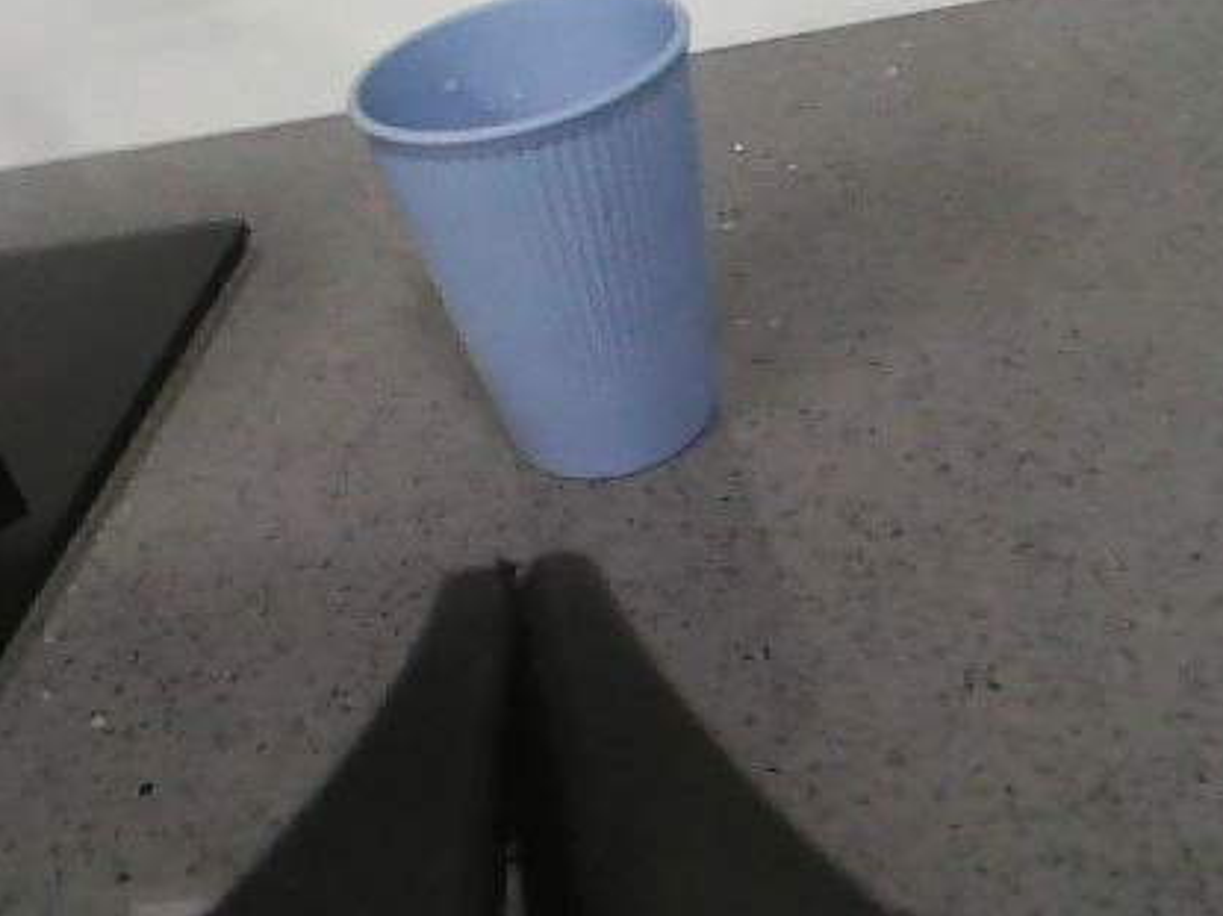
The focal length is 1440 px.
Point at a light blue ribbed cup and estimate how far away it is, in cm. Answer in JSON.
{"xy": [531, 131], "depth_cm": 29.5}
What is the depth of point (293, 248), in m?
0.516
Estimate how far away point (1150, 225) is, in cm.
40.1
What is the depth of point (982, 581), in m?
0.303
